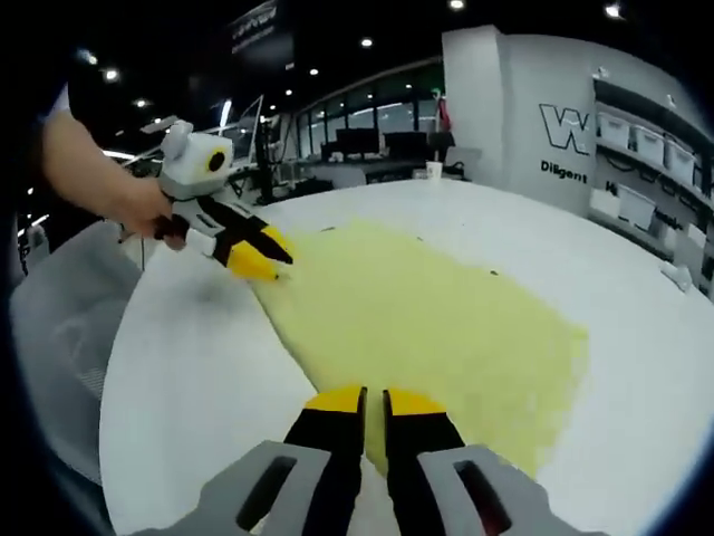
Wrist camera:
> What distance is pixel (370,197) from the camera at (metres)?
about 0.62 metres
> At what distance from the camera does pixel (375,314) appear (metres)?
about 0.20 metres
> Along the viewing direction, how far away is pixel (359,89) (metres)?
about 3.70 metres
